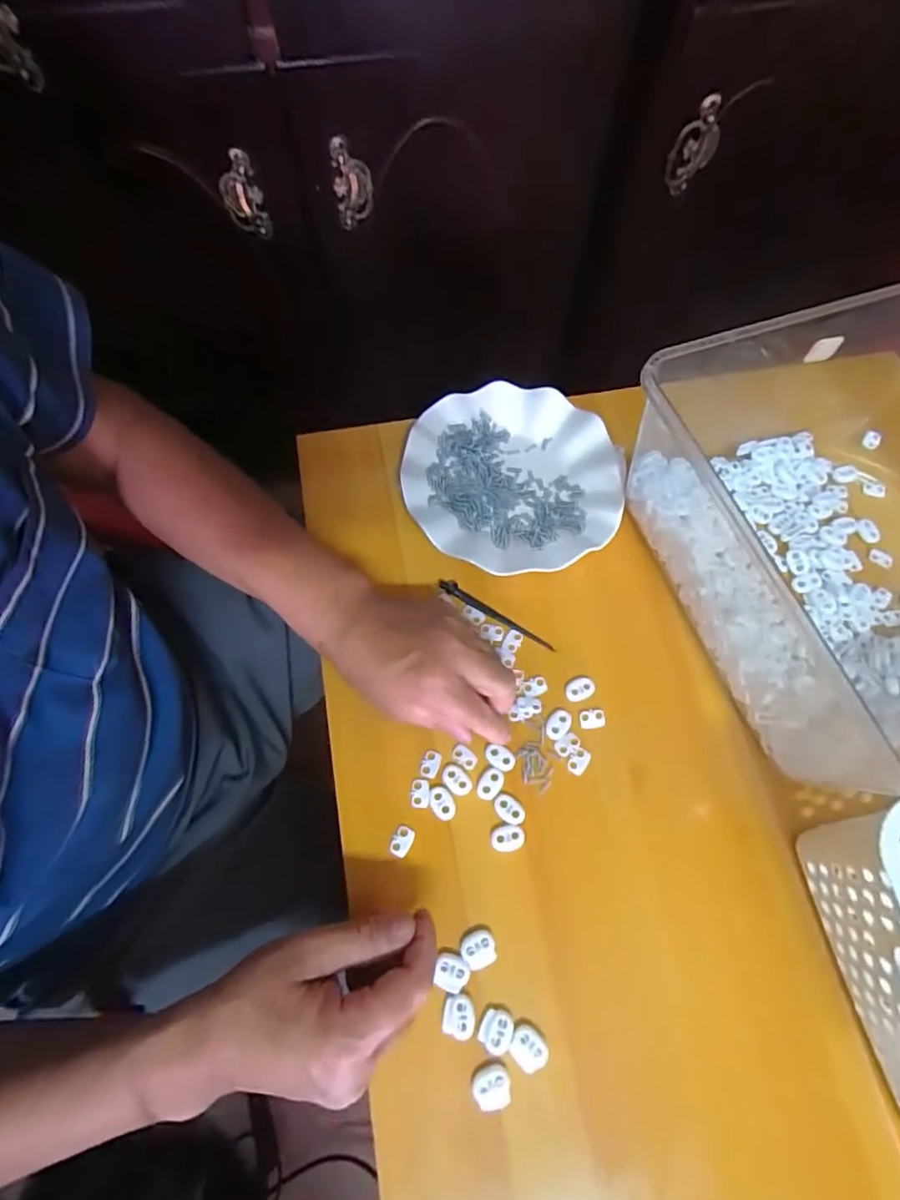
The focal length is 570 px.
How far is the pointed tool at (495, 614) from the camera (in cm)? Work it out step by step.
Edges: (438, 583), (553, 648)
Real size across the view ≈ 10.5 cm
Size in the image = sqrt((553 - 438)^2 + (648 - 583)^2) = 132 px
Depth = focal length * real size / size in the image = 570 * 10.5 / 132 = 45.3 cm
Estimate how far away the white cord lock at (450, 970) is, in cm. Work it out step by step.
Edges: (451, 952), (451, 994)
Real size across the view ≈ 2.6 cm
Size in the image = 994 - 952 = 42 px
Depth = focal length * real size / size in the image = 570 * 2.6 / 42 = 35.3 cm
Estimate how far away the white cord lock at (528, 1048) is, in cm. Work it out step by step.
Edges: (528, 1023), (528, 1075)
Real size across the view ≈ 3.1 cm
Size in the image = 1075 - 1023 = 52 px
Depth = focal length * real size / size in the image = 570 * 3.1 / 52 = 34.0 cm
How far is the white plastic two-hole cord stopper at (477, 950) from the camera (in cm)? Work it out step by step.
Edges: (477, 928), (477, 971)
Real size across the view ≈ 2.8 cm
Size in the image = 971 - 928 = 43 px
Depth = focal length * real size / size in the image = 570 * 2.8 / 43 = 37.1 cm
